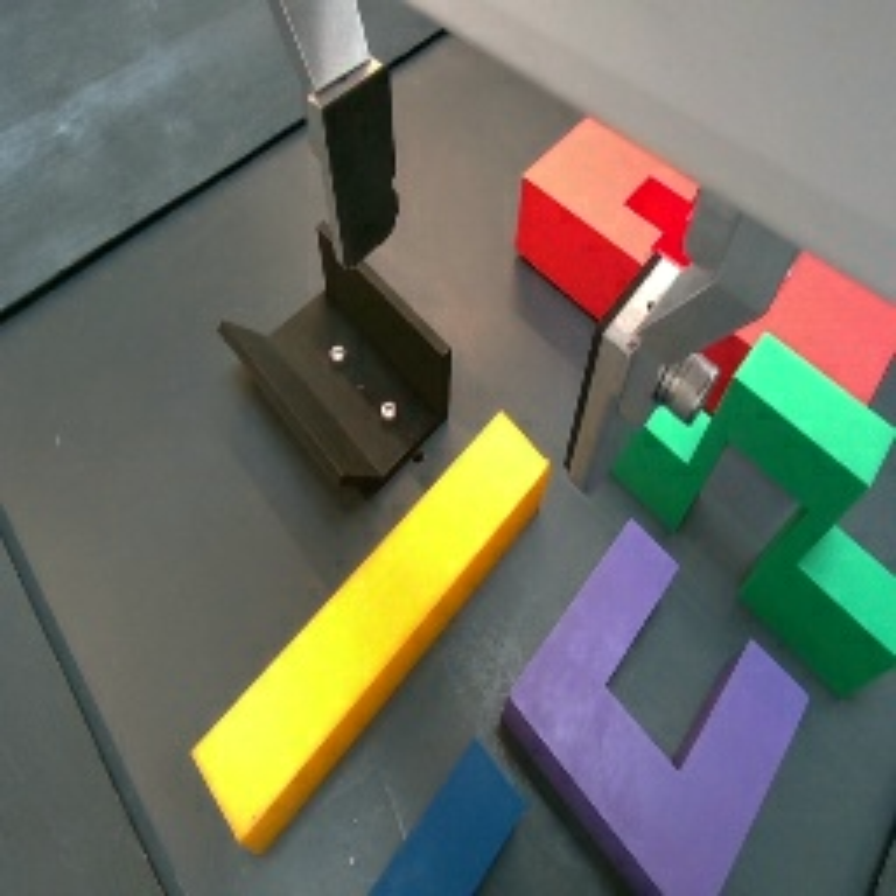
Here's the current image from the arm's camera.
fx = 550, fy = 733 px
If I add a logo on one half, which half keeps it off the long yellow bar at pixel <281, 740>, left or right?
Answer: Right
For a viewer looking at a mirror reflection of this photo, which item sits on the left-hand side, the long yellow bar at pixel <281, 740> or the blue block at pixel <474, 813>?
Answer: The blue block
